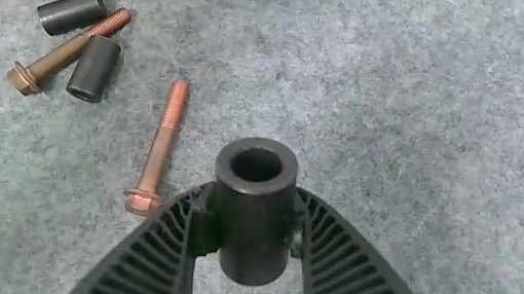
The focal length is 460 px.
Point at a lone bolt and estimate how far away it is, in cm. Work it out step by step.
Pixel: (156, 147)
Endpoints: (136, 213), (188, 89)
Size in pixels = √((188 - 136)² + (213 - 89)²) = 134 px
Real size ≈ 7.3 cm
Distance = focal length · real size / size in pixels = 460 · 7.3 / 134 = 25.1 cm
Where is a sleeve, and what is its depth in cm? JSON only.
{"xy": [254, 250], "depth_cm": 11.7}
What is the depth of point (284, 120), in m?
0.257
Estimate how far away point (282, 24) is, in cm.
27.9
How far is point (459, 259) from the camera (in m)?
0.229
